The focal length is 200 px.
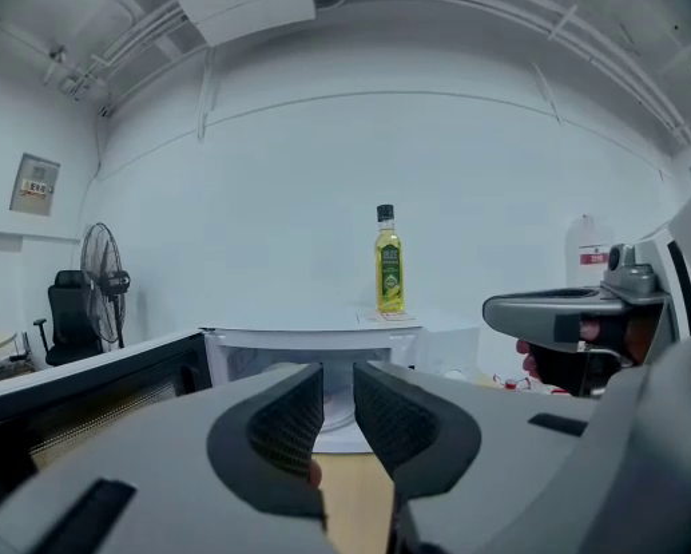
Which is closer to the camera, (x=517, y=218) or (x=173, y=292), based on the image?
(x=517, y=218)

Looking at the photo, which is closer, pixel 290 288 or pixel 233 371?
pixel 233 371

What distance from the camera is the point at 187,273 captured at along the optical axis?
1061mm

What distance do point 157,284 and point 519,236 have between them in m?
2.307

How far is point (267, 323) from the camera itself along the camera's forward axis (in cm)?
31.5

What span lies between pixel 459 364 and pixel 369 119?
124.0 centimetres

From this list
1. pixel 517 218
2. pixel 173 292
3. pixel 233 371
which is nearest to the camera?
pixel 233 371

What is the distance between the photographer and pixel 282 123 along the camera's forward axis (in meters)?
0.993

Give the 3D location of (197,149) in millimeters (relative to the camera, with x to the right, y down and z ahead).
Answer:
(-1017, -875, 1032)

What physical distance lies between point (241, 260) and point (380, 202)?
0.808 m

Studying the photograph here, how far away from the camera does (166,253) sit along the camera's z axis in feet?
3.511

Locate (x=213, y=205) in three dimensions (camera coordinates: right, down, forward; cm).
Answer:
(-79.8, -42.8, 103.3)

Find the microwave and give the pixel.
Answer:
(306,349)

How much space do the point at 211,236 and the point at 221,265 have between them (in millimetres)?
193

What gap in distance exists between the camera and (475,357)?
0.254 meters

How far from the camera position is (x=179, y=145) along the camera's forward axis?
1.039 metres

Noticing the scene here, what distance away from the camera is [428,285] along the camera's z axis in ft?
3.164

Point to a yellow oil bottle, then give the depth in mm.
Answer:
(388, 261), 368 mm

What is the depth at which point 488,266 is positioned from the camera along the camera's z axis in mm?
943
